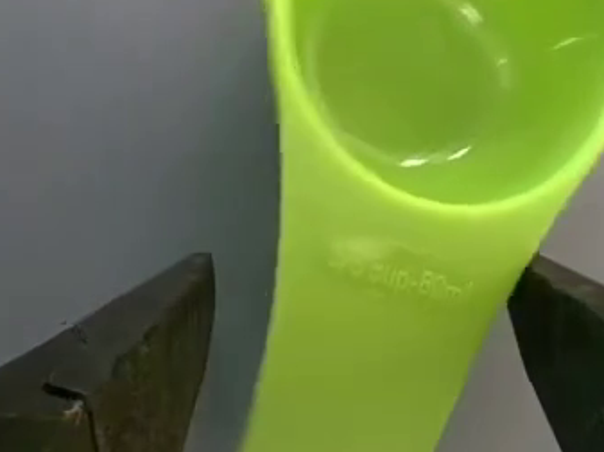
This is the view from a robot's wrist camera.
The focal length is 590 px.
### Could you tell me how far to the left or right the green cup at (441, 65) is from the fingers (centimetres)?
The TCP must translate sideways to align with the green cup at (441, 65), by 1.6 cm right.

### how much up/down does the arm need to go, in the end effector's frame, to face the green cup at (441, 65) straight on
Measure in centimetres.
On the wrist cam picture, the green cup at (441, 65) is away from where the fingers aim, vertically, by 3.7 cm up.

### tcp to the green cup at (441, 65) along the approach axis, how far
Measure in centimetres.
Looking down the gripper's axis, the fingertips are behind the green cup at (441, 65) by 3.1 cm.

